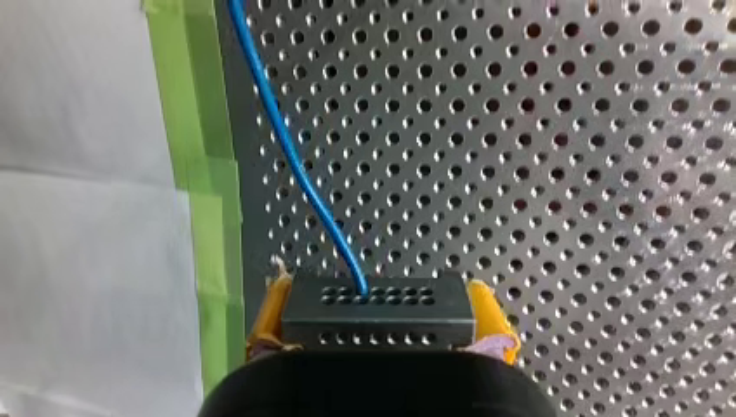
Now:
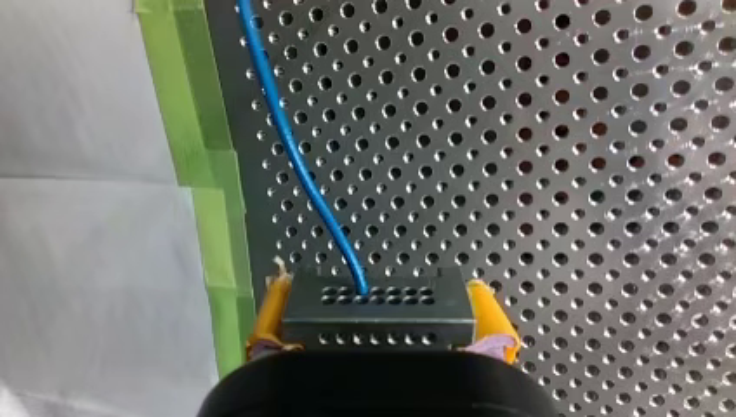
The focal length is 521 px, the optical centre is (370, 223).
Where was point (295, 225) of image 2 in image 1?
[291, 240]
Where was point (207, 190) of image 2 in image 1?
[205, 196]
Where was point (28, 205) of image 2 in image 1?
[20, 197]
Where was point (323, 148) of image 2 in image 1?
[325, 169]
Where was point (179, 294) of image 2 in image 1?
[168, 296]
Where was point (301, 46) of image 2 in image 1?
[311, 68]
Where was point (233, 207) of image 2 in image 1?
[230, 218]
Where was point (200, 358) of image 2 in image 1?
[184, 360]
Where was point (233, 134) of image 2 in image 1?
[235, 146]
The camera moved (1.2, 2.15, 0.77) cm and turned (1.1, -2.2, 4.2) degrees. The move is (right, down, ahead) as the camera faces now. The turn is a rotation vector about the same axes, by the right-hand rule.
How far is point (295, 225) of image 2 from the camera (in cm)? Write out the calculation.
Same point in image 1: (291, 240)
Lens distortion: small
With the camera's turn undone = (291, 240) rotated by (-1.1, 2.2, -4.2) degrees = (313, 255)
Parallax in y = 255 - 225 = 30 px
Pixels from centre = 255 - 223 = 32 px
Depth = (focal length × move down - pixels from centre × move ahead) / parallax = (521 × 2.15 - 32 × 0.77) / 30 = (1120.15 - 24.64) / 30 = 1095.51 / 30 = 36.5 cm
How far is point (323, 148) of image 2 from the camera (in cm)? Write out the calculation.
Same point in image 1: (325, 169)
Lens distortion: small
With the camera's turn undone = (325, 169) rotated by (-1.1, 2.2, -4.2) degrees = (342, 182)
Parallax in y = 182 - 148 = 34 px
Pixels from centre = 182 - 223 = -41 px
Depth = (focal length × move down - pixels from centre × move ahead) / parallax = (521 × 2.15 - (-41) × 0.77) / 34 = (1120.15 - (-31.57)) / 34 = 1151.72 / 34 = 33.9 cm
